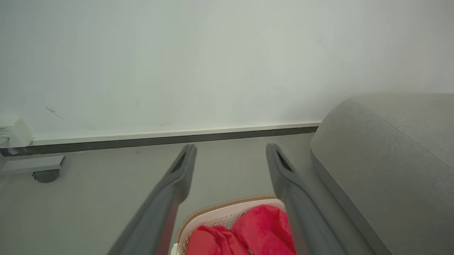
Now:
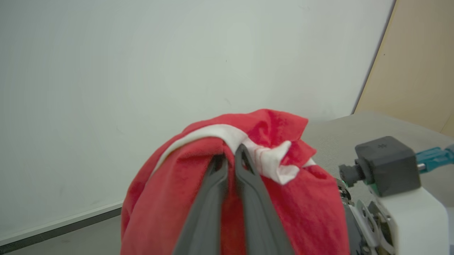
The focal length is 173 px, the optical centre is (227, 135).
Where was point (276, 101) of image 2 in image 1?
[380, 47]
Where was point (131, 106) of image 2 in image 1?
[211, 20]
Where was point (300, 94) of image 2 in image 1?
[416, 44]
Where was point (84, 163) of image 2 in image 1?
[158, 80]
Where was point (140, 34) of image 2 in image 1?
out of view
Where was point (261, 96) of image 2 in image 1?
[364, 34]
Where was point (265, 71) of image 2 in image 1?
out of view
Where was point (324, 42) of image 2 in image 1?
out of view
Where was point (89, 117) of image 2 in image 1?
[168, 26]
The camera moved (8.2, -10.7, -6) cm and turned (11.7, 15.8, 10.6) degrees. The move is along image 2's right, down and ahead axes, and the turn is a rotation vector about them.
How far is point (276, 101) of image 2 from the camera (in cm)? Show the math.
In image 1: (380, 47)
Lens distortion: too large to triangulate
Depth by eye ≈ 91.9 cm
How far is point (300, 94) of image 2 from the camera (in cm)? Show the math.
In image 1: (416, 44)
Lens distortion: too large to triangulate
Depth by eye ≈ 100.5 cm
